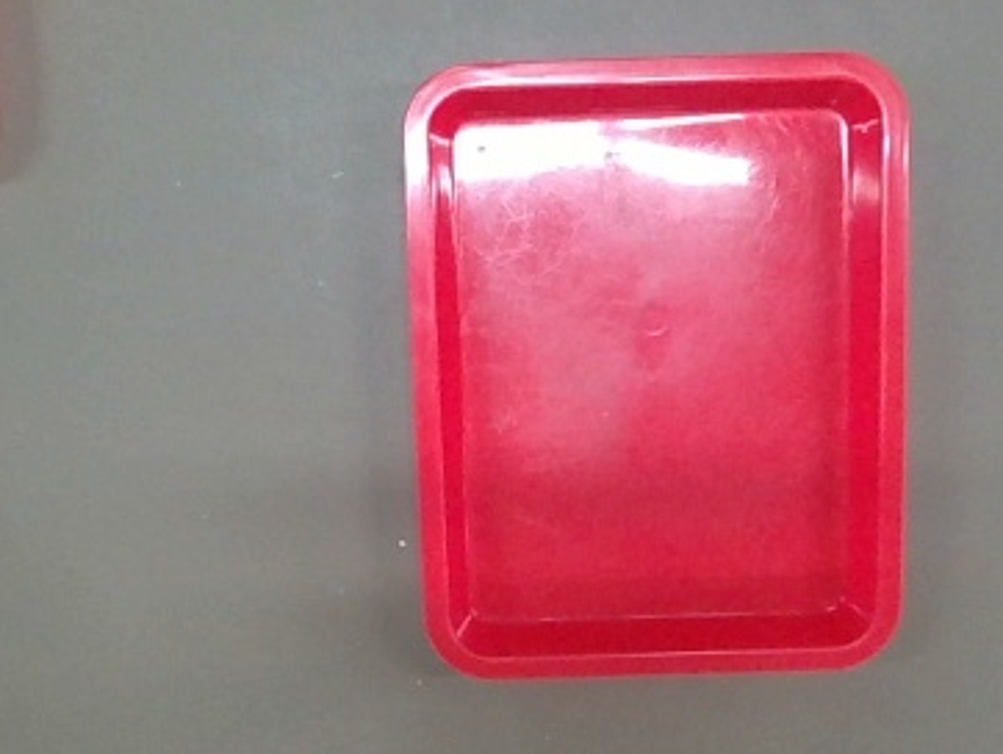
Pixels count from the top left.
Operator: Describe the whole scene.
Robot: A shiny rectangular tray in red sits empty on a plain grey surface, with bright light reflecting off its base. A few tiny pale specks dot the surface, and a blurry reddish shape shows at the upper left edge.
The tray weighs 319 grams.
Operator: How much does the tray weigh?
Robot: The tray weighs 319 grams.
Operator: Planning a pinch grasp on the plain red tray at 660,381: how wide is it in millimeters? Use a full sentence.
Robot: The width of the plain red tray at 660,381 is 264 mm.
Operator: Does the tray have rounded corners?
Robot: Yes, the tray's corners are rounded.
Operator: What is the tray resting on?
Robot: A grey surface
